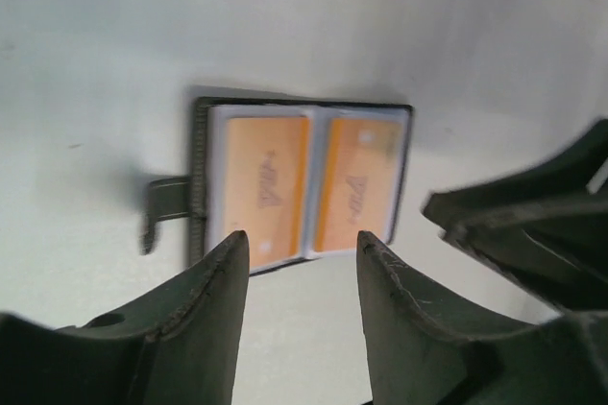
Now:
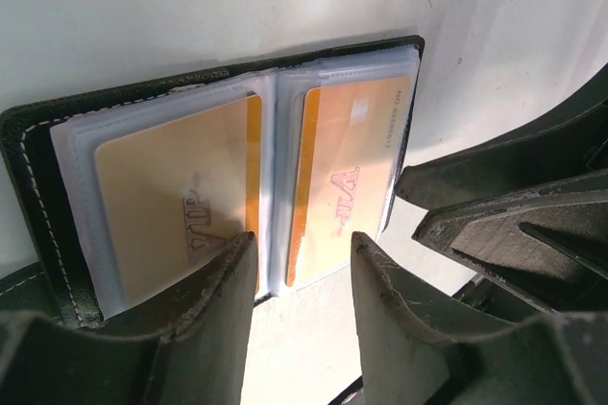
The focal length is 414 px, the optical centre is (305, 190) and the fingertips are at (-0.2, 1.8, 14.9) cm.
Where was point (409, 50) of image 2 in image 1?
[400, 110]
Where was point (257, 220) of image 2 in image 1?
[301, 193]
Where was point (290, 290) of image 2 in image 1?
[318, 255]
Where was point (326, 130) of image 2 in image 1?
[341, 145]
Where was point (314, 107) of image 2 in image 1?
[336, 129]
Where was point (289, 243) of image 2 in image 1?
[317, 218]
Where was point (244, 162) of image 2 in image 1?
[297, 154]
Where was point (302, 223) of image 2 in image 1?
[326, 205]
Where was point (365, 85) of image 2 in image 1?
[368, 122]
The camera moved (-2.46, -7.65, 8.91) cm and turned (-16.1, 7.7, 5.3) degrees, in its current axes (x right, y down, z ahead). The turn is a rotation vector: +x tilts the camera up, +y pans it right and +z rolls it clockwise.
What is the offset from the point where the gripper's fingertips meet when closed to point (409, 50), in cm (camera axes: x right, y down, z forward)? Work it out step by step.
Same point in image 1: (400, 110)
Lens distortion: small
Corrected for the turn = (400, 110) rotated by (16.1, -7.7, -5.3) degrees = (335, -25)
Disparity in y = -25 - 50 = -75 px
Pixels from centre = -25 - 190 = -215 px
Depth = (focal length * move down - pixels from centre * move ahead) / disparity = (414 * (-7.65) - (-215) * 8.91) / (-75) = (-3167.1 - (-1915.65)) / (-75) = -1251.45 / (-75) = 16.7 cm
Right of the camera = (x - centre x) * depth / focal length = (409 - 305) * 16.7 / 414 = 4.2 cm
Down from the camera = (y - centre y) * depth / focal length = (50 - 190) * 16.7 / 414 = -5.6 cm
Offset = (right, down, depth) - fingertips = (4.2, -5.6, 16.7) - (-0.2, 1.8, 14.9) = (4.4, -7.4, 1.8) cm
Between the fingers? no
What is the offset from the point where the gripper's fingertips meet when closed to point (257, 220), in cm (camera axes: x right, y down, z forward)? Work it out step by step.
Same point in image 1: (301, 193)
Lens distortion: small
Corrected for the turn = (301, 193) rotated by (16.1, -7.7, -5.3) degrees = (238, 76)
Disparity in y = 76 - 220 = -144 px
Pixels from centre = 76 - 190 = -114 px
Depth = (focal length * move down - pixels from centre * move ahead) / disparity = (414 * (-7.65) - (-114) * 8.91) / (-144) = (-3167.1 - (-1015.74)) / (-144) = -2151.36 / (-144) = 14.9 cm
Right of the camera = (x - centre x) * depth / focal length = (257 - 305) * 14.9 / 414 = -1.7 cm
Down from the camera = (y - centre y) * depth / focal length = (220 - 190) * 14.9 / 414 = 1.1 cm
Offset = (right, down, depth) - fingertips = (-1.7, 1.1, 14.9) - (-0.2, 1.8, 14.9) = (-1.5, -0.7, 0.0) cm
Between the fingers? maybe
